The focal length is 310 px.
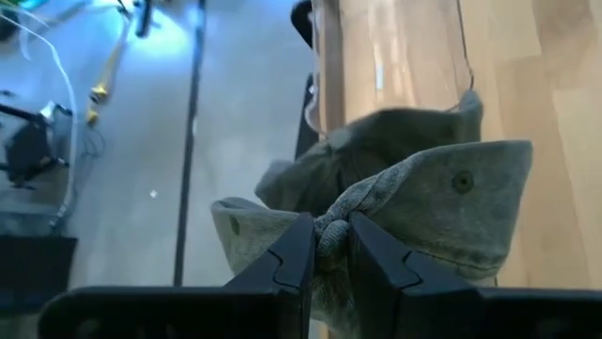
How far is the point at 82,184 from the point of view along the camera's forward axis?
2356mm

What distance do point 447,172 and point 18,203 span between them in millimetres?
3151

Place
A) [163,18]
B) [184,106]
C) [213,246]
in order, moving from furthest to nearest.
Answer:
1. [163,18]
2. [184,106]
3. [213,246]

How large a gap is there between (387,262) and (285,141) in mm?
1504

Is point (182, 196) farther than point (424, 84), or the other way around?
point (182, 196)

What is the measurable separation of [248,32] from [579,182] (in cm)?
189.4

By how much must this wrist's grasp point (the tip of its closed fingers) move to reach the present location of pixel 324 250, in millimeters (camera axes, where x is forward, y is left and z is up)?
(-8, 3, -7)

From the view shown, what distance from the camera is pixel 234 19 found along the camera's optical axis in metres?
1.956

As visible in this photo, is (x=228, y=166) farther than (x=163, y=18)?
No

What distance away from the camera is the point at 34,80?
3189mm

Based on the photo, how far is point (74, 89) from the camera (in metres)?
2.738

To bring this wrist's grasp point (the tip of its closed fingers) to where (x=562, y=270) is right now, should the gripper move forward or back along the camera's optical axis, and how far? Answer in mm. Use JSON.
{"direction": "forward", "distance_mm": 183}

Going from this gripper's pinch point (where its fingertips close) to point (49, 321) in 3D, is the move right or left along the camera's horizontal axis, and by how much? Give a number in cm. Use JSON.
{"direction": "left", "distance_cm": 4.1}

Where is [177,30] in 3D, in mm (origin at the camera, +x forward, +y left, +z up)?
(2223, 930, 1041)

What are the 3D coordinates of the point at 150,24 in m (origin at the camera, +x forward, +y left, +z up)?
(2.414, 1.230, 1.178)

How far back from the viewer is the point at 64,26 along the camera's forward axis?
3143mm

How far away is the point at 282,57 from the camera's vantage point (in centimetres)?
169.3

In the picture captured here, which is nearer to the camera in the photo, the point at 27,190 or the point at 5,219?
the point at 5,219

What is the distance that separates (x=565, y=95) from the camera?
323 millimetres

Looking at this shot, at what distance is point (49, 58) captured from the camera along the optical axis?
10.303 feet

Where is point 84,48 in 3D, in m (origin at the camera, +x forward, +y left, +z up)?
(2.839, 2.070, 1.166)

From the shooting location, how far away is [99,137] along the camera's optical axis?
2.383m

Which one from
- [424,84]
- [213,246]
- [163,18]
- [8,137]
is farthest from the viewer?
[8,137]

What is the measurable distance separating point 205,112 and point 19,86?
9.708 feet

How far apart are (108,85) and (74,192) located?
0.908m

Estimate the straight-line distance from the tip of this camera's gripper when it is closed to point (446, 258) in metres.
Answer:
0.055

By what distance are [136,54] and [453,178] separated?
9.302ft
